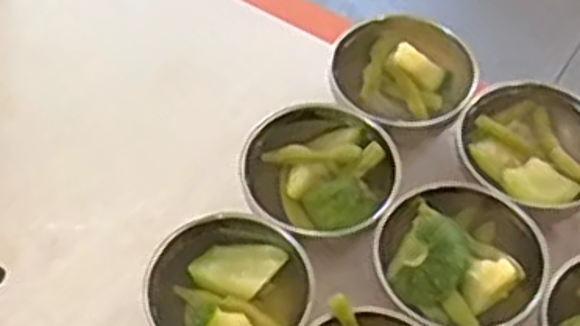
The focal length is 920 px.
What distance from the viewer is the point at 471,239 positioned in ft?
2.046

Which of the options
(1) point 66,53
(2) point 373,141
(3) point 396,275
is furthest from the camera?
(1) point 66,53

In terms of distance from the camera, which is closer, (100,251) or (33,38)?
(100,251)

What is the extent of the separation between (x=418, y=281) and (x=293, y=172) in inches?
4.69

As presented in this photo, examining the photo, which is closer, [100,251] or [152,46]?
[100,251]

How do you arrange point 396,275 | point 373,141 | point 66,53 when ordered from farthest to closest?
1. point 66,53
2. point 373,141
3. point 396,275

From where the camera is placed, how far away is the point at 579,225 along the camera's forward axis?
0.673 metres

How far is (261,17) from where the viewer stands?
0.786m

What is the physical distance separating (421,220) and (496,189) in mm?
59

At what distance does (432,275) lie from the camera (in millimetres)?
600

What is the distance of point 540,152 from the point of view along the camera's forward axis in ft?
2.187

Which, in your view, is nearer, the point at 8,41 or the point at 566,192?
the point at 566,192

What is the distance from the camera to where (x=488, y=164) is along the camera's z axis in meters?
0.660

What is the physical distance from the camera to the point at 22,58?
29.18 inches

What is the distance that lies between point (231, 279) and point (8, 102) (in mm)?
251

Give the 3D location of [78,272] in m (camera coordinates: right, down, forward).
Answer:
(-0.149, 0.077, 0.643)

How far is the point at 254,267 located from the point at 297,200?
0.208ft

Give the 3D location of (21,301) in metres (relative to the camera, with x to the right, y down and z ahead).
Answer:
(-0.187, 0.097, 0.633)

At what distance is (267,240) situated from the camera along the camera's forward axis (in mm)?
610

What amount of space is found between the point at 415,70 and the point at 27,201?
30.9cm

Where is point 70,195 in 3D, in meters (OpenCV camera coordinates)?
(-0.163, 0.024, 0.677)

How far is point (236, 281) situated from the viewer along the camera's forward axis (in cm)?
60.5

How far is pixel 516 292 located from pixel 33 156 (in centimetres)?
36.6
